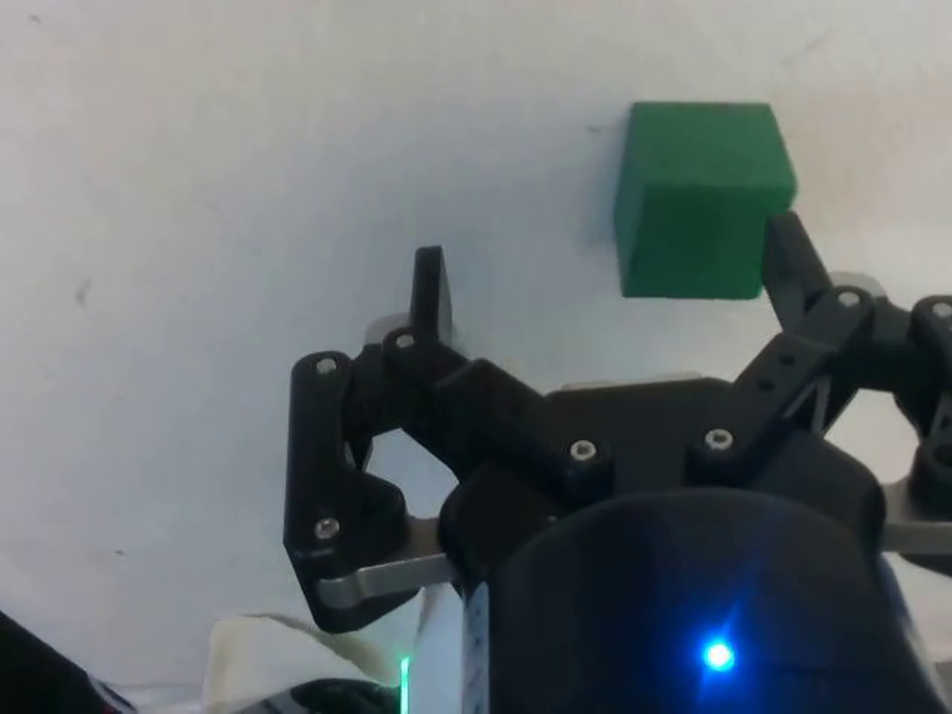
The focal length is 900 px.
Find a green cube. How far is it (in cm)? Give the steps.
Location: (701, 194)
Opposite edges: (703, 297), (706, 102)
Size in the image = √((706 - 703)² + (297 - 102)²) = 195 px
Physical size ≈ 6.7 cm
Depth = focal length · physical size / size in the image = 900 · 6.7 / 195 = 30.9 cm
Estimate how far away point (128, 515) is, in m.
0.514
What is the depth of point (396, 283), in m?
0.382
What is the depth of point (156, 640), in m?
0.623
